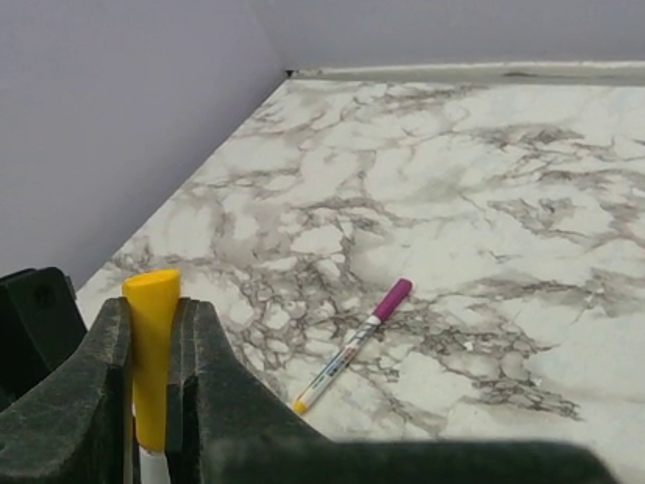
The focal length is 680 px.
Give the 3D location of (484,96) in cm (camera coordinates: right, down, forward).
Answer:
(16.2, -15.0, 73.6)

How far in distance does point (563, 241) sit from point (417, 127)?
23.6cm

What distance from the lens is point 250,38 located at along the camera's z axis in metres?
0.95

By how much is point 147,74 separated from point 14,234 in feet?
0.87

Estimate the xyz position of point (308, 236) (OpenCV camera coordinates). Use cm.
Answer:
(-1.6, -0.5, 67.7)

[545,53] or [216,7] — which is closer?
[545,53]

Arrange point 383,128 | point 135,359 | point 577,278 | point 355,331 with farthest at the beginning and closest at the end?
point 383,128 > point 355,331 > point 577,278 > point 135,359

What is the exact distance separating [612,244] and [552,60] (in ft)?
0.91

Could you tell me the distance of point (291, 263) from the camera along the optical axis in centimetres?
65.9

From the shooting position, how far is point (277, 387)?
1.812 ft

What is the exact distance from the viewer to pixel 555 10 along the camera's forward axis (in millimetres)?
698

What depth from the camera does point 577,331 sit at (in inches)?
19.42

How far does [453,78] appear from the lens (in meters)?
0.79

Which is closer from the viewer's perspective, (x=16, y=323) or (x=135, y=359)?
(x=135, y=359)

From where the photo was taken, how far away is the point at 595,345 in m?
0.48

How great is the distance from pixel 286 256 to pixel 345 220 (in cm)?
6.7

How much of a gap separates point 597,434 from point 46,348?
14.13 inches

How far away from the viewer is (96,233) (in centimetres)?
82.1

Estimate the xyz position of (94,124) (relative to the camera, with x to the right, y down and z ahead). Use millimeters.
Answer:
(-278, -145, 794)

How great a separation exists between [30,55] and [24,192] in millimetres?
158

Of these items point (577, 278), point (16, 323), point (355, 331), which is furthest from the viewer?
point (355, 331)

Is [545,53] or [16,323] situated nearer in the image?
[16,323]

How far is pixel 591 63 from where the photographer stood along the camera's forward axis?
2.313ft
